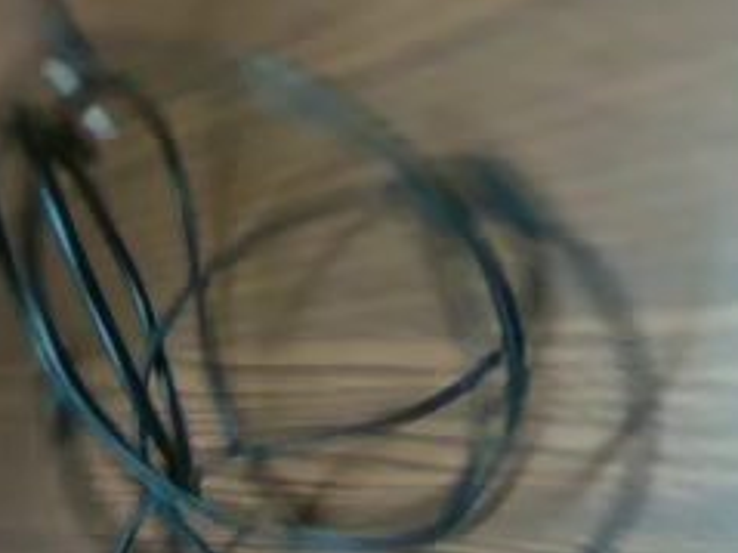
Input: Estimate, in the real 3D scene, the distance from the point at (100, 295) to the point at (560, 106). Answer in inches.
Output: Just about 8.6 in.
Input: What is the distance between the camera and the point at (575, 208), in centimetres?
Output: I'd estimate 31.4 cm.
